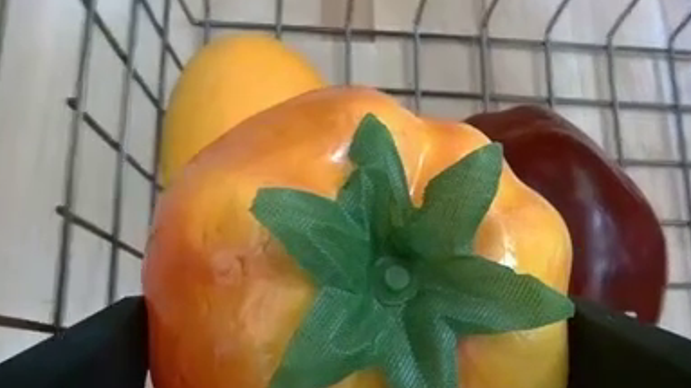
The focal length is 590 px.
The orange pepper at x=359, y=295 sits 3 inches from the camera.
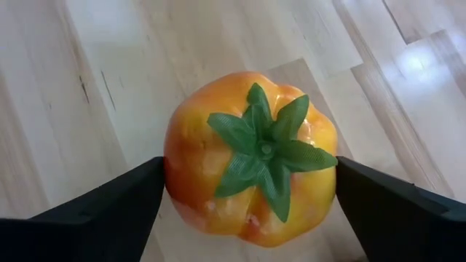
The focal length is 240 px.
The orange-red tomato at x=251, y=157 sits 3 inches from the camera.
